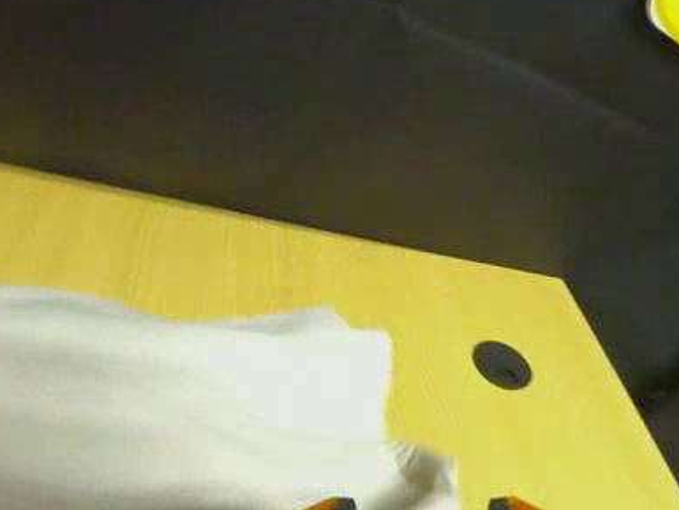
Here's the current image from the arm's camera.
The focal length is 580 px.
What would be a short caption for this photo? White cloth on a wooden table
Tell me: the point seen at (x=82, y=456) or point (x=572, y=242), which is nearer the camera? the point seen at (x=82, y=456)
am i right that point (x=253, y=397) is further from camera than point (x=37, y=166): no
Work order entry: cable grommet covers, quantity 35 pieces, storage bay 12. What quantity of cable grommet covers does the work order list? 35 pieces
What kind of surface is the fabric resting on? It is resting on a light, yellowish wooden tabletop.
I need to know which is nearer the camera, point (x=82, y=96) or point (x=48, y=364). point (x=48, y=364)
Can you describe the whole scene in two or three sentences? A piece of white fabric lies on a light yellowish wooden table that has a round dark hole near one corner. Dark surfaces surround the table, and part of a yellow object with a pale rim shows in the top right corner. Two orange-tipped gripper fingers are just visible at the bottom edge.
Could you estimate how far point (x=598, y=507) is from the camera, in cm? 33.8 cm
